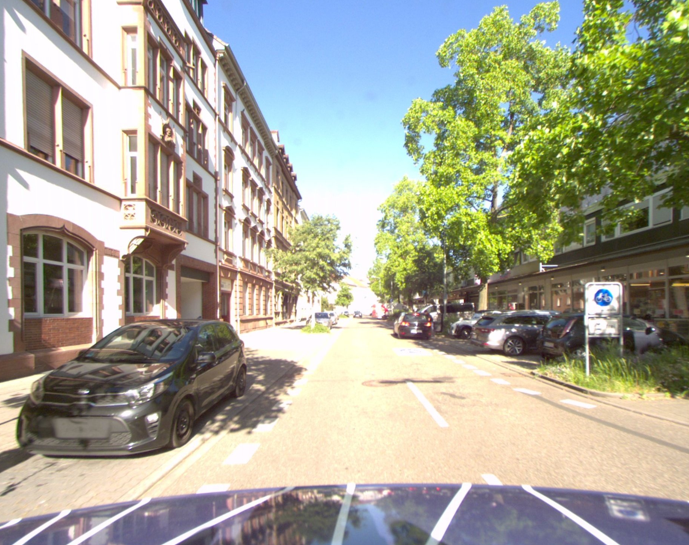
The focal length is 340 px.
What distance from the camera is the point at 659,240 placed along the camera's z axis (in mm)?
15345

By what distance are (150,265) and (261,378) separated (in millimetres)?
7696

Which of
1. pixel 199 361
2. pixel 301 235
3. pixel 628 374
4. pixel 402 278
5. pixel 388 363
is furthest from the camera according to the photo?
pixel 402 278

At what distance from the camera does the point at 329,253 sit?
69.9 feet

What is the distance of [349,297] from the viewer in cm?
7364

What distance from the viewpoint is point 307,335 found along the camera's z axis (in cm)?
2173

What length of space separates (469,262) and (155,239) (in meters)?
17.3

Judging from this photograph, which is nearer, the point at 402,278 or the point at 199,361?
the point at 199,361

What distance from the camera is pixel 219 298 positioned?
61.7 feet

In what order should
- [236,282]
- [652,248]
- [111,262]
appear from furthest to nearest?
[236,282], [652,248], [111,262]

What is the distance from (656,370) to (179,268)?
52.3ft

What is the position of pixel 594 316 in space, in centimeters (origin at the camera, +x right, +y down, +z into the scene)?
(527, 94, 702)

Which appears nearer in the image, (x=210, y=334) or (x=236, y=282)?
(x=210, y=334)

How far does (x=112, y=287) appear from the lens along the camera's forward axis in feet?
35.8

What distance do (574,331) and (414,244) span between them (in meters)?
38.5

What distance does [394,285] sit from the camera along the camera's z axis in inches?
2068

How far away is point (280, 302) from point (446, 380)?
2749 cm

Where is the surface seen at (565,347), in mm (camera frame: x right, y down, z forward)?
(5860, 1998, 8726)

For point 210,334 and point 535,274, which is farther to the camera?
point 535,274

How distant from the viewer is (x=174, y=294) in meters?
14.5

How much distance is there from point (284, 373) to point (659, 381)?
8.34m

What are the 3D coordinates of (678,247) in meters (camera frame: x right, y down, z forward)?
(11.85, -0.86, 12.03)

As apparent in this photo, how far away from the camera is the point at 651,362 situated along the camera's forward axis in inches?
268
